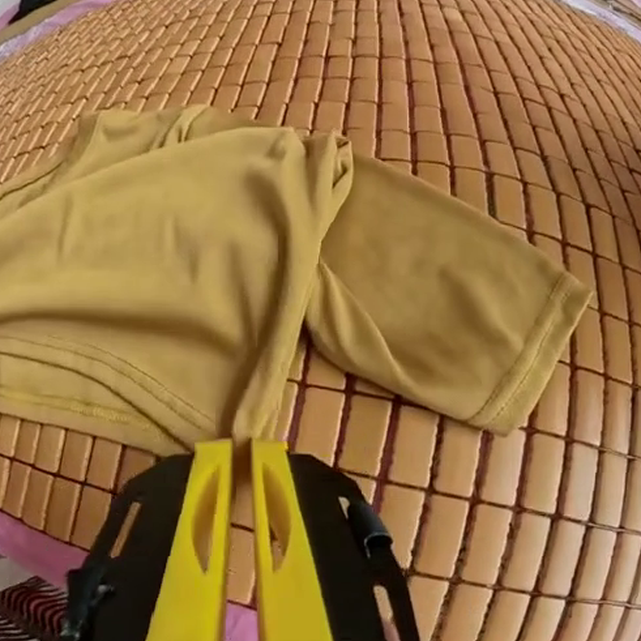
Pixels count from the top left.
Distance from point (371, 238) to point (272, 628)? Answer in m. 0.203 m.
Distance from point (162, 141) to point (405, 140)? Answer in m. 0.180 m.
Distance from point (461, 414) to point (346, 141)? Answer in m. 0.193 m.
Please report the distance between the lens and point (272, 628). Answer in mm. 49 mm.
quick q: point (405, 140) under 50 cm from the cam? Yes.
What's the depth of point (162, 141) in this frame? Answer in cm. 27.2 cm.
